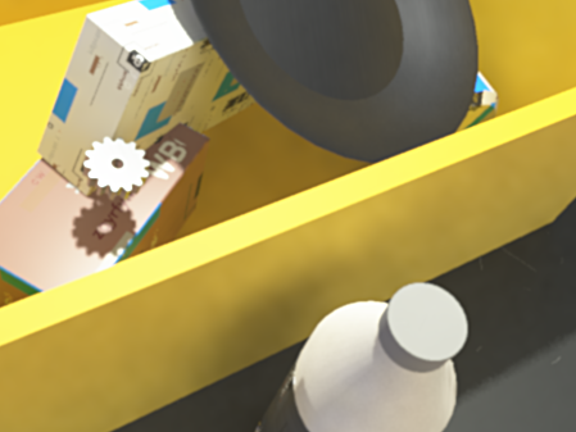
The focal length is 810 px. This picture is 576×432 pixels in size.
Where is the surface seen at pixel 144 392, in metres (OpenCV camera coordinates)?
(-0.072, 0.089, 0.408)

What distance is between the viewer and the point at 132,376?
0.377 metres

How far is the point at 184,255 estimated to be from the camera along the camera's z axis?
1.005 feet

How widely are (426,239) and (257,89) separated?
127mm

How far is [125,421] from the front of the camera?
433 millimetres

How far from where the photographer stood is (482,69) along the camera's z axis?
0.559 m

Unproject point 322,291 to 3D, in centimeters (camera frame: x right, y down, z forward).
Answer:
(1.8, 3.9, 42.1)

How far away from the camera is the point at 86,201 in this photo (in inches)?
16.20

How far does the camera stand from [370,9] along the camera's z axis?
475 mm

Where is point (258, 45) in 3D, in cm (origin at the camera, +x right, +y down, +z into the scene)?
(-1.5, -8.8, 41.8)

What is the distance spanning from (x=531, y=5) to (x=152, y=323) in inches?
12.58

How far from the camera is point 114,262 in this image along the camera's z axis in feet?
1.306

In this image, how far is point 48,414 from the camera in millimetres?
361

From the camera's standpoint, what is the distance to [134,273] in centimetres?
29.8

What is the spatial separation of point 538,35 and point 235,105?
19.5 centimetres
